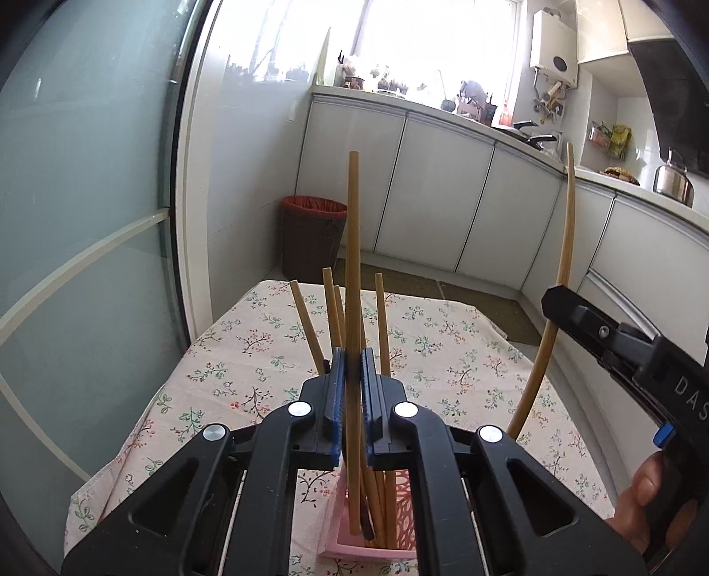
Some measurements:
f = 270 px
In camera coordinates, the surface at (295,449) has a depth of 0.07m.
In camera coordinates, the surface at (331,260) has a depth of 1.06m.
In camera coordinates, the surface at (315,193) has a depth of 1.14m.
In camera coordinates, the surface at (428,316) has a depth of 0.50m.
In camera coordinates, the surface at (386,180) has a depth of 1.08m.
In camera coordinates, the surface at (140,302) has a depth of 0.24m.
